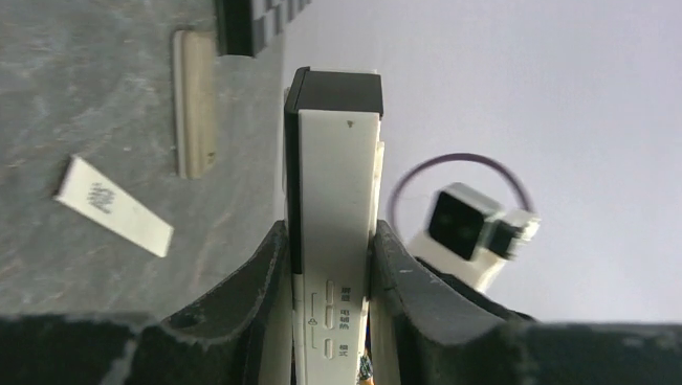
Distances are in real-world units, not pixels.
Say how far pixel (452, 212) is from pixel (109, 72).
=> About 0.248 m apart.
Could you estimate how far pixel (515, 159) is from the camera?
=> It's about 0.792 m away.
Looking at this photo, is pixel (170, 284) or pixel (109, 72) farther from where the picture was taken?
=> It would be pixel (170, 284).
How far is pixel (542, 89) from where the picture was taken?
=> Roughly 0.763 m from the viewpoint.
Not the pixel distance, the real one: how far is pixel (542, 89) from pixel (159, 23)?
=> My estimate is 0.641 m.
